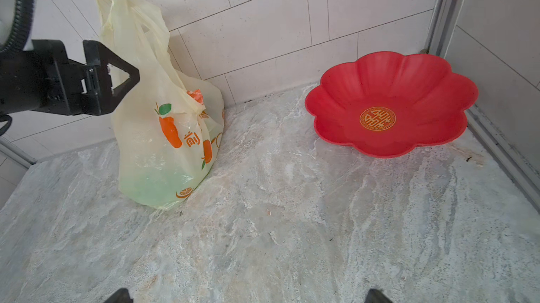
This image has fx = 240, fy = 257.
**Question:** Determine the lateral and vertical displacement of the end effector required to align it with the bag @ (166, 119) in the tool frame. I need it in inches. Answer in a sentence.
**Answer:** You'd move 5.9 inches left and 1.6 inches down.

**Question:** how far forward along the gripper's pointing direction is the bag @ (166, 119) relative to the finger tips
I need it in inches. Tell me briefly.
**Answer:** Still 14.0 inches.

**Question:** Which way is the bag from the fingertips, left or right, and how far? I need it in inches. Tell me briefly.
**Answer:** Something like 5.9 inches left.

